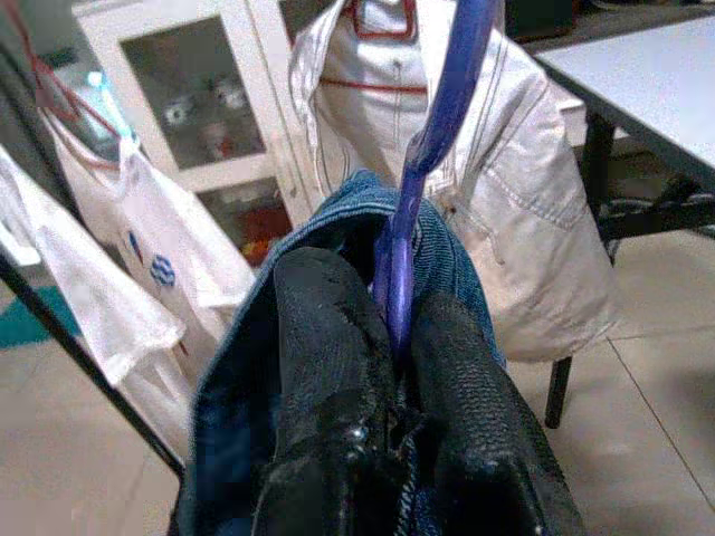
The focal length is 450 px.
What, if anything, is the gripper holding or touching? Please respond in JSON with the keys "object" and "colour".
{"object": "hanger", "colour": "purple"}
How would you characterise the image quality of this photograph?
Grainy and somewhat soft
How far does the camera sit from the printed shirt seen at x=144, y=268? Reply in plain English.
About 59.8cm.
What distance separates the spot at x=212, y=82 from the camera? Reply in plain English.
Its depth is about 105.7cm.
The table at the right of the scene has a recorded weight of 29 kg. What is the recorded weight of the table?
29 kg
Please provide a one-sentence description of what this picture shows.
Black gripper fingers are positioned at a purple hanger and a blue denim garment, with white garments hanging nearby in a room that contains a glass-fronted cabinet and a table.
